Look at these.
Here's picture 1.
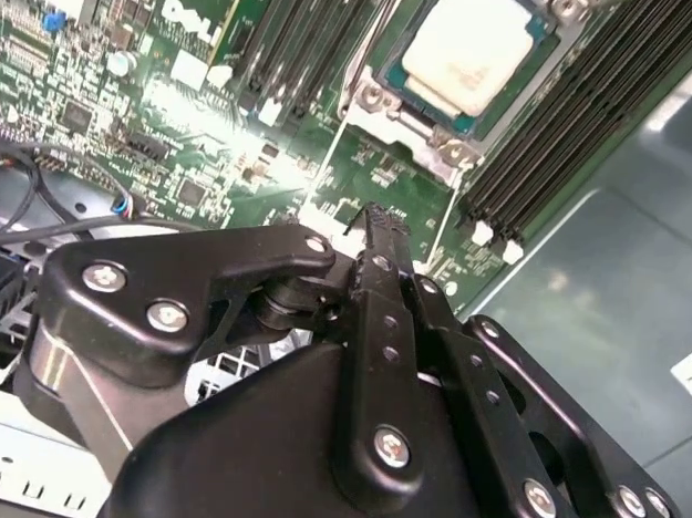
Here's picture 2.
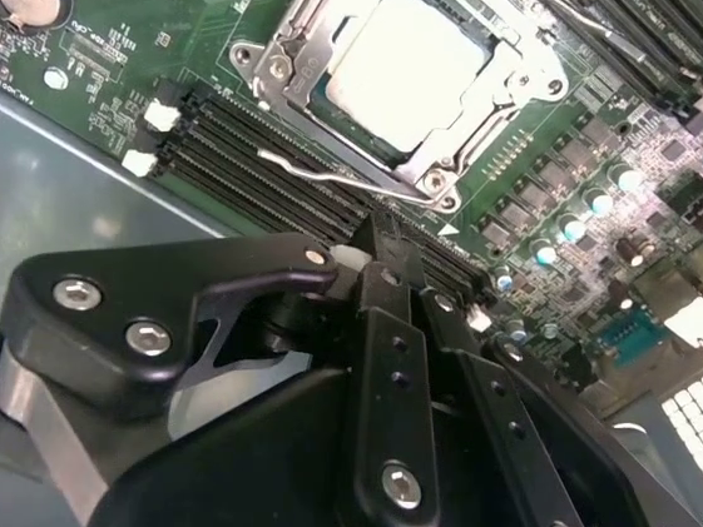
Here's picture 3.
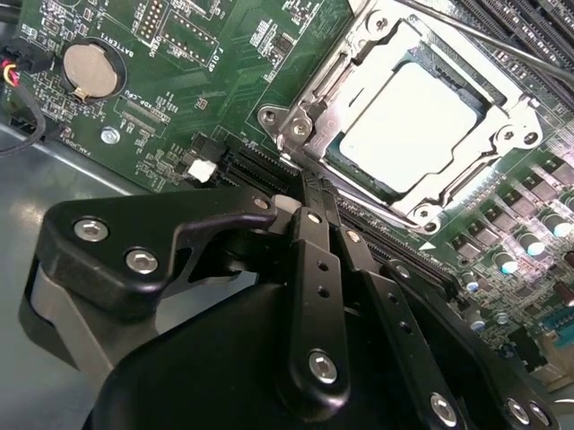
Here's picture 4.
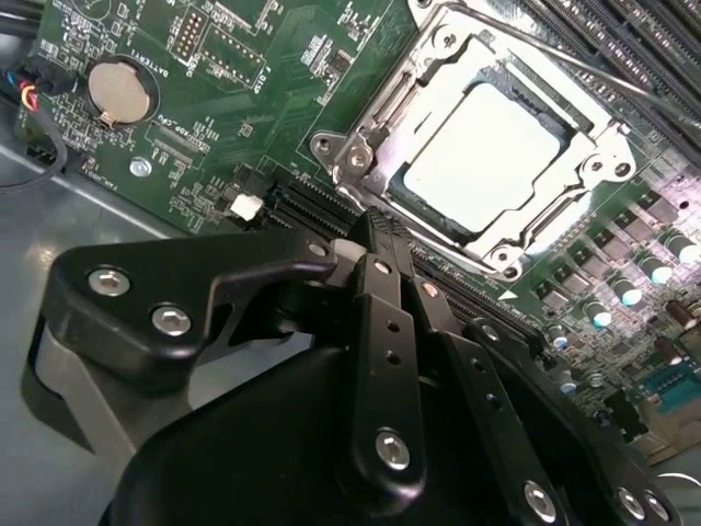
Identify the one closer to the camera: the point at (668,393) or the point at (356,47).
the point at (356,47)
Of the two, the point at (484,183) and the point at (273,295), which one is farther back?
the point at (484,183)
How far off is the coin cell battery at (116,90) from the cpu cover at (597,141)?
around 6.5 inches
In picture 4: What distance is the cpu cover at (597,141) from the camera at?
around 5.9 inches
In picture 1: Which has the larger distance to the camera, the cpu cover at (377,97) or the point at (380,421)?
the cpu cover at (377,97)
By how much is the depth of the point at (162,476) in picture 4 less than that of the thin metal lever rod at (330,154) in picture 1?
6.1 inches
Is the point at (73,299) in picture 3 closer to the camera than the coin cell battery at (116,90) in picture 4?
yep
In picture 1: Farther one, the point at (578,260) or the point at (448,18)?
the point at (578,260)
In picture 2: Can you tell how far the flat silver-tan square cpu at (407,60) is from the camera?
around 6.5 inches
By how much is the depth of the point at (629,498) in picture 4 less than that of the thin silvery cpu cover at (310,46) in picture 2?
3.4 inches
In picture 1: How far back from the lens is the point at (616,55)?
around 7.3 inches
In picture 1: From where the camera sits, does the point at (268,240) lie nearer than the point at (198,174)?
yep
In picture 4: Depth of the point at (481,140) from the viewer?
around 5.7 inches
